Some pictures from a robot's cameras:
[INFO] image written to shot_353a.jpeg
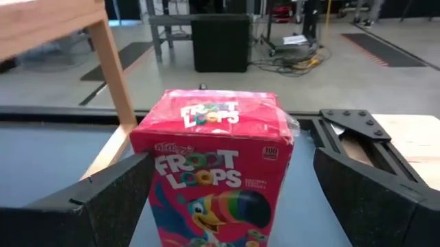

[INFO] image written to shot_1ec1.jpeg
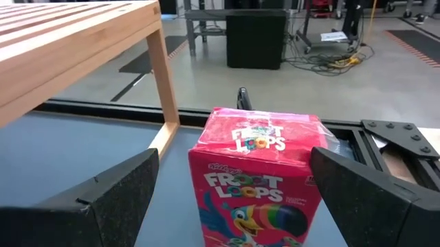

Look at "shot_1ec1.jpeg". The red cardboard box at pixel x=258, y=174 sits 0.11 m from the camera.
